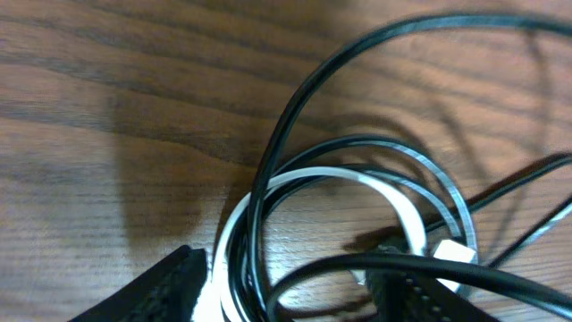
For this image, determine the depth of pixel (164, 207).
Roughly 4.2 inches
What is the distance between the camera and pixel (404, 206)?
Roughly 5.1 inches
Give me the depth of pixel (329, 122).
Roughly 4.7 inches
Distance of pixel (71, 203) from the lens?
Roughly 3.8 inches
